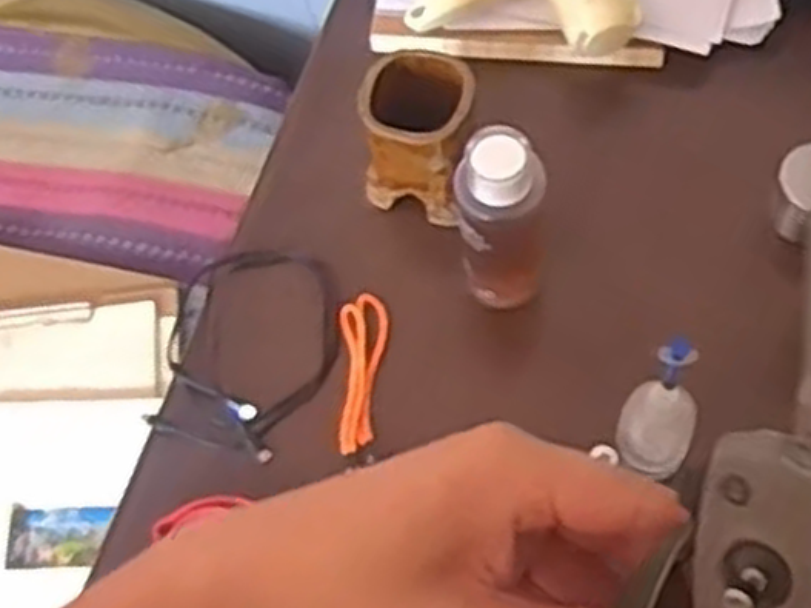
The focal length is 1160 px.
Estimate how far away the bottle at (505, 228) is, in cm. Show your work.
Edge pixels: (499, 124), (499, 310)
Actual size ~ 14.0 cm
Size in pixels = 310 - 124 = 186 px
Distance from the camera = focal length * actual size / size in pixels = 1160 * 14.0 / 186 = 87.3 cm
